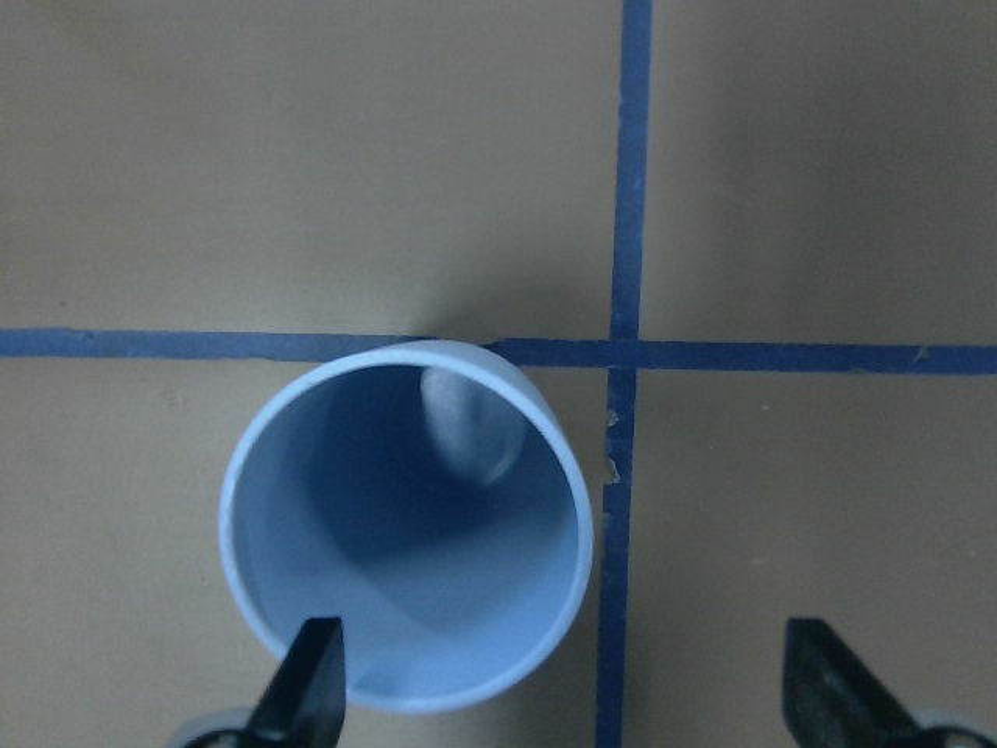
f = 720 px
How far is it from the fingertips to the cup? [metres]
0.099
